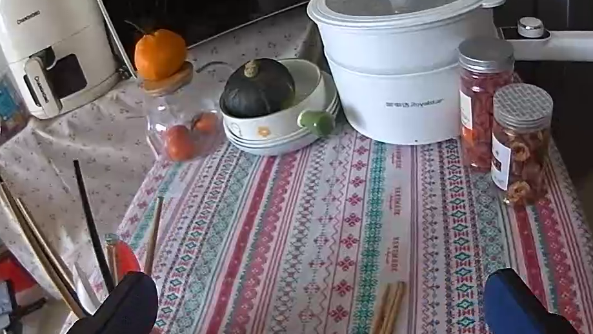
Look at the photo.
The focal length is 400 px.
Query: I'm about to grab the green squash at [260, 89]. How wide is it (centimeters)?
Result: Just about 9.8 cm.
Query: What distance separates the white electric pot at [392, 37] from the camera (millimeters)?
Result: The depth is 382 mm.
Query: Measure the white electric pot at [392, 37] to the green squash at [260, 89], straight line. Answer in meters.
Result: Best guess: 0.199 m.
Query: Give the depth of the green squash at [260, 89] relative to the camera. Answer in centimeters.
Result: Roughly 50.8 cm.
